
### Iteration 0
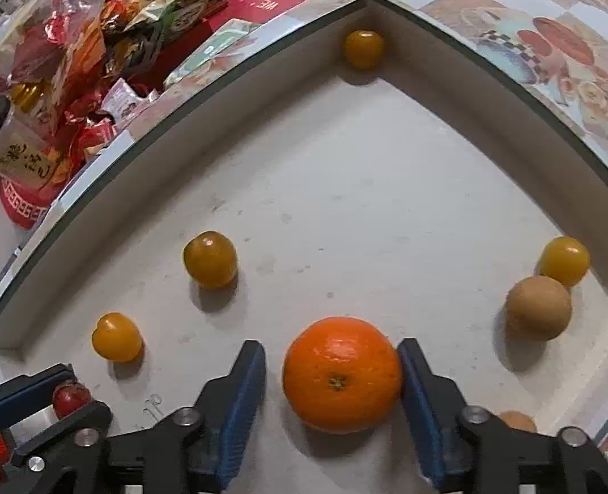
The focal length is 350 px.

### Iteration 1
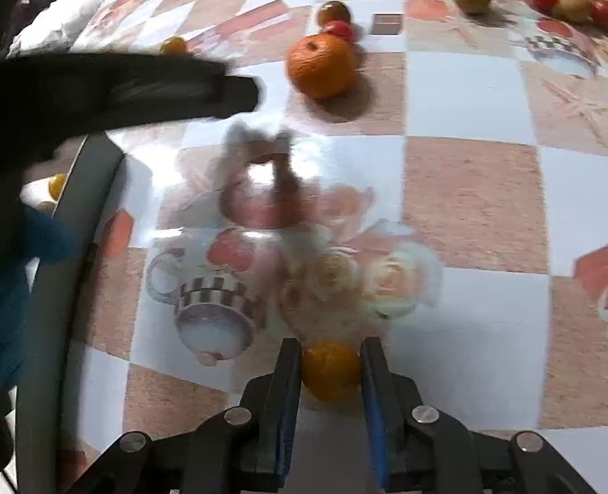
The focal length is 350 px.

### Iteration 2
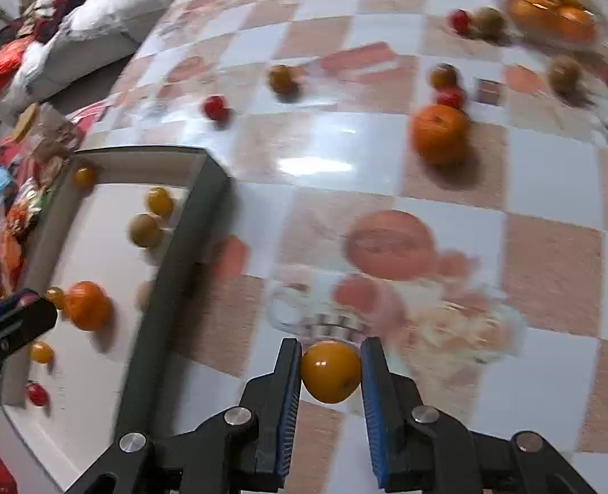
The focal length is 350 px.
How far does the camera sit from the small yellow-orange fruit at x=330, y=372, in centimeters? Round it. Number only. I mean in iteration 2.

11

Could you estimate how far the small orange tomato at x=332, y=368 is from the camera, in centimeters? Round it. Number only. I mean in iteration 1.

11

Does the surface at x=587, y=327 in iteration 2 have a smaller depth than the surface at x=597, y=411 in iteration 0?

no

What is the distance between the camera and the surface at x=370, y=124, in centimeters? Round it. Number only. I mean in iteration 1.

16

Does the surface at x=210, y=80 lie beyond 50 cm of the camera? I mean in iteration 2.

no

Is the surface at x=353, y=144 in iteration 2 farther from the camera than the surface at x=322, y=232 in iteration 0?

yes

